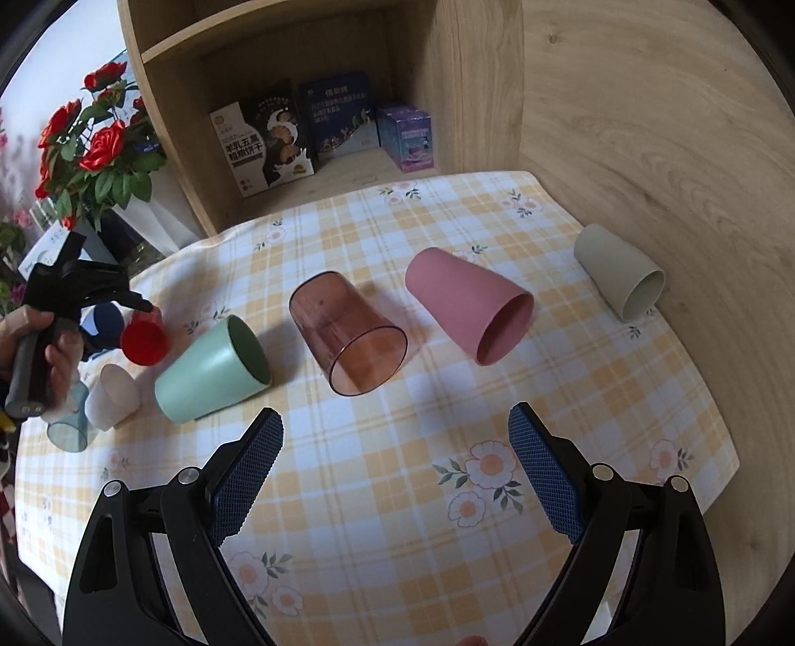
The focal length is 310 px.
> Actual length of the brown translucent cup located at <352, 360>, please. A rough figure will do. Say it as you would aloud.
One hundred ten millimetres
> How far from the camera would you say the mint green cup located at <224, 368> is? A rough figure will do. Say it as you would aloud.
Two hundred nineteen millimetres
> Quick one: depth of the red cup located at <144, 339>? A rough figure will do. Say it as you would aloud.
Two hundred ninety-nine millimetres
